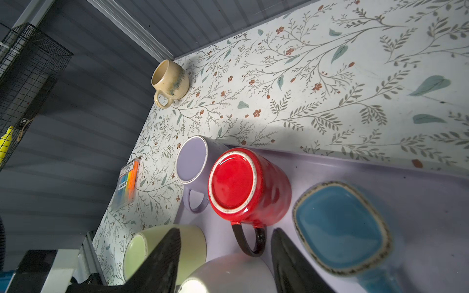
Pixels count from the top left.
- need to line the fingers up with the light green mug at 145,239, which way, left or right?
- left
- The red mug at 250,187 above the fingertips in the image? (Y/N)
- Y
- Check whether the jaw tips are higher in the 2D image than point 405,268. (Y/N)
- Y
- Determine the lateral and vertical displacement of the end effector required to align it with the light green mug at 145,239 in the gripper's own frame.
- 10.9 cm left, 12.7 cm down
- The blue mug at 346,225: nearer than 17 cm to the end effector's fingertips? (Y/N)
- Y
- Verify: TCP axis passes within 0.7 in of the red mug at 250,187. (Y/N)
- N
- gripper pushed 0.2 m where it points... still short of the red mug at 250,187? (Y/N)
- N
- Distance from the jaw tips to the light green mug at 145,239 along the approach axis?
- 8.6 cm
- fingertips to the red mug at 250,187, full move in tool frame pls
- 2.8 cm right, 3.3 cm down, 7.7 cm forward
